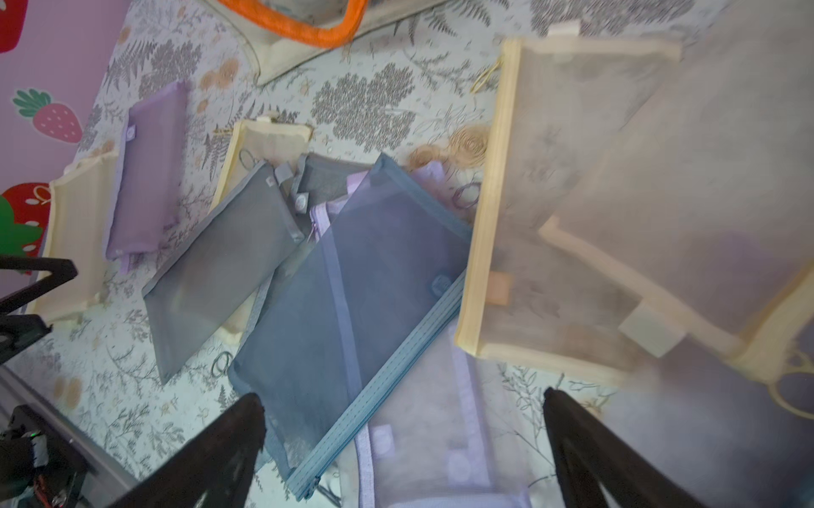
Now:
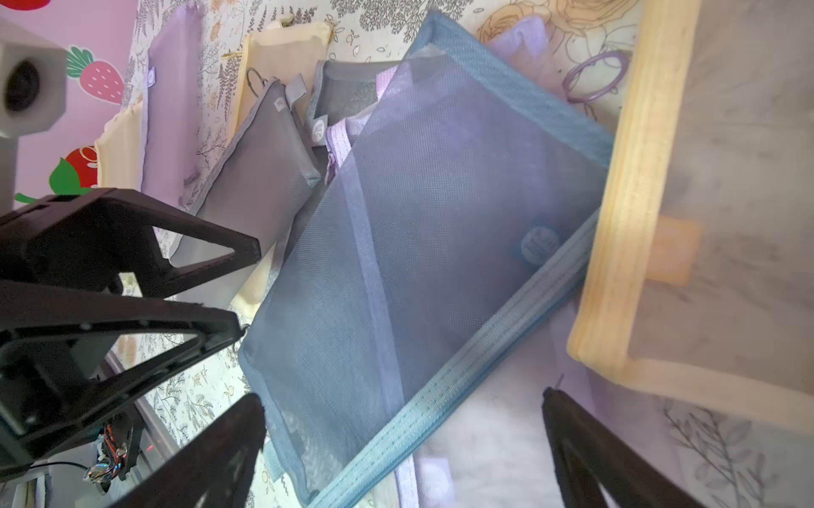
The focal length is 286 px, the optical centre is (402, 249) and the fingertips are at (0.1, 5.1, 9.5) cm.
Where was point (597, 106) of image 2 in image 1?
[470, 211]
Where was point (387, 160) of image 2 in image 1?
[354, 231]
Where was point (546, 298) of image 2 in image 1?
[444, 314]
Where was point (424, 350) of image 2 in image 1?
[374, 352]
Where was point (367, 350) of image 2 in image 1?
[336, 356]
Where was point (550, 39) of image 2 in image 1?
[446, 173]
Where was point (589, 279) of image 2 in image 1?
[462, 303]
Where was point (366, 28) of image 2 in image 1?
[337, 136]
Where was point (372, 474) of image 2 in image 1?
[340, 442]
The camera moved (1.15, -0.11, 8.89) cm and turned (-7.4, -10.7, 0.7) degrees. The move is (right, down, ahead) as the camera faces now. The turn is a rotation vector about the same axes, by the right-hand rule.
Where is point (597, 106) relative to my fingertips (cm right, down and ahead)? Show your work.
Same point in image 1: (470, 211)
Lens distortion: small
Corrected for the turn = (470, 211) rotated by (7.4, 10.7, -0.7) degrees = (532, 167)
Shift in x = 532 - 597 = -65 px
Pixels from centre = 532 - 402 = 130 px
Depth = (focal length * move right - pixels from centre * move ahead) / shift = (286 * 1.15 - 130 * 8.89) / (-65) = (328.9 - 1155.7) / (-65) = -826.8 / (-65) = 12.7 cm
Right of the camera ≈ 8.7 cm
Down from the camera ≈ -6.0 cm
Offset = (right, down, depth) - fingertips = (8.7, -6.0, 12.7) - (0.1, 5.1, 9.5) = (8.6, -11.1, 3.2) cm
Between the fingers? no
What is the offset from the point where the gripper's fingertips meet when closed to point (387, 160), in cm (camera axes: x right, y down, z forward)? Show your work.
Same point in image 1: (354, 231)
Lens distortion: small, but non-square pixels can throw off triangulation
Depth by eye ≈ 15.9 cm
Right of the camera ≈ -0.8 cm
Down from the camera ≈ -4.6 cm
Offset = (right, down, depth) - fingertips = (-0.8, -4.6, 15.9) - (0.1, 5.1, 9.5) = (-0.9, -9.7, 6.4) cm
Between the fingers? no
